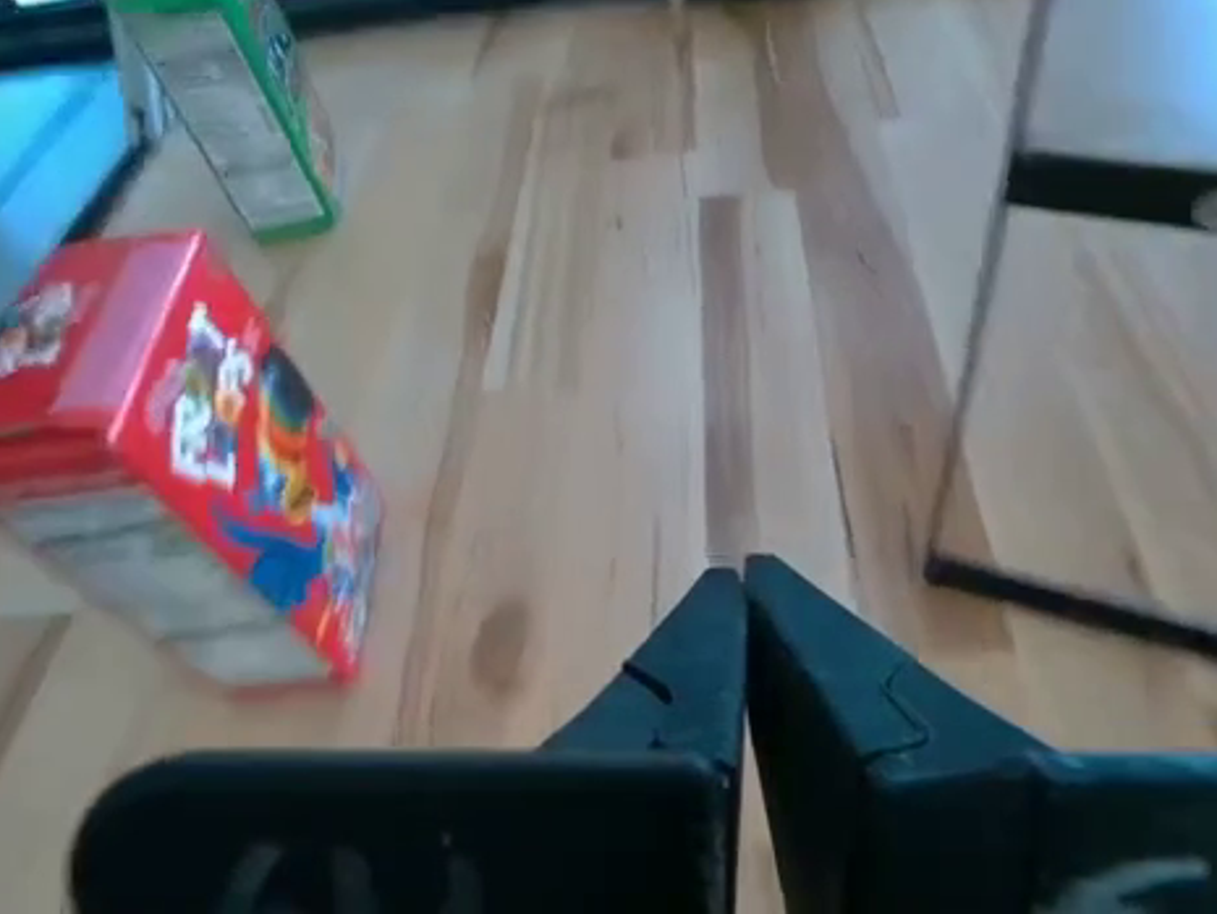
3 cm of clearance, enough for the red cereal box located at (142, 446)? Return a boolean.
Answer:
false
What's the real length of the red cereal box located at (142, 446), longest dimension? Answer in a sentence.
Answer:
Taking its longest dimension, the red cereal box located at (142, 446) measures about 12 cm.
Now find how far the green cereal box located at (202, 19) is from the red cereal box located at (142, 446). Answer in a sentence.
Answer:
The direct distance between the red cereal box located at (142, 446) and the green cereal box located at (202, 19) works out to 24 cm.
